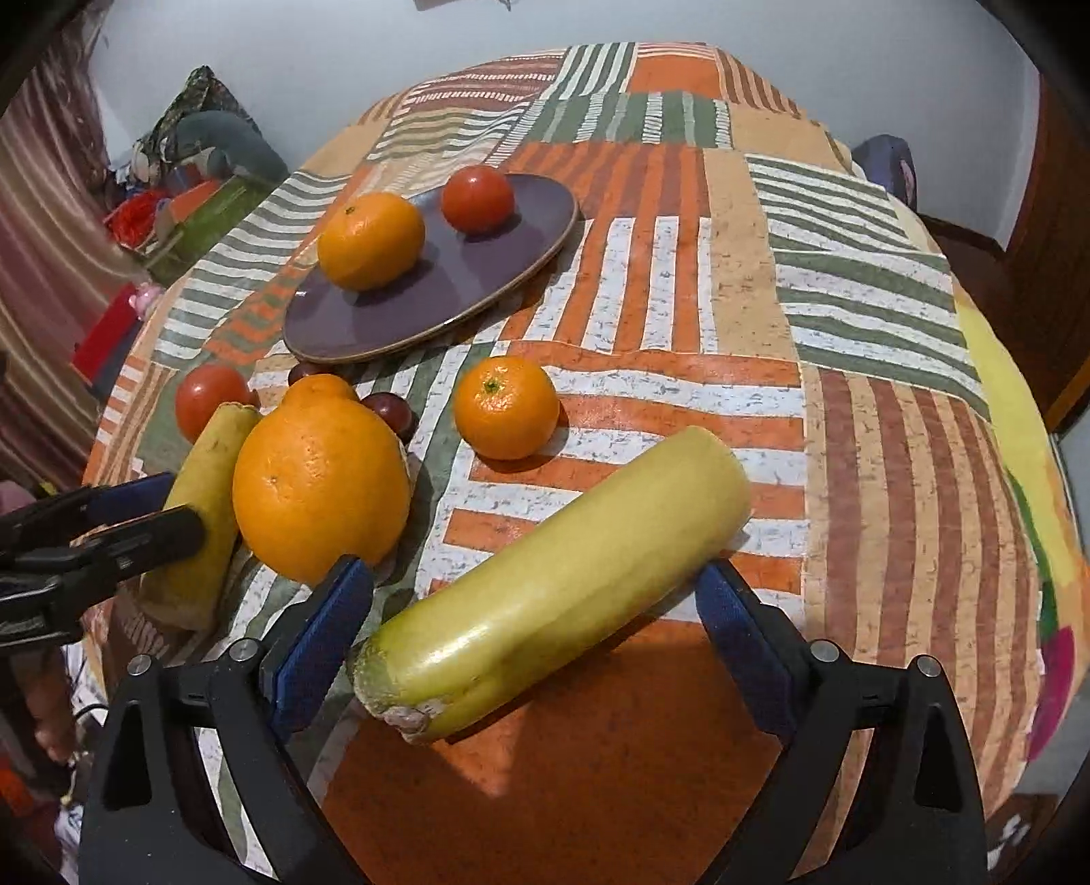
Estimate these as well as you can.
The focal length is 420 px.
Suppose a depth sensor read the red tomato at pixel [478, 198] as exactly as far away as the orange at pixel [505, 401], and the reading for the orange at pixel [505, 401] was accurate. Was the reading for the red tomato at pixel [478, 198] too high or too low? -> Too low.
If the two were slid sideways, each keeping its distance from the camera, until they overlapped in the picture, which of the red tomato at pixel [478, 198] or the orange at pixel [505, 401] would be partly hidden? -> The red tomato.
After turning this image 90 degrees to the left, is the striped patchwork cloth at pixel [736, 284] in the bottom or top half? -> Top.
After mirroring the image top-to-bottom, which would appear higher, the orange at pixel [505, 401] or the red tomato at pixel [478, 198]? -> The orange.
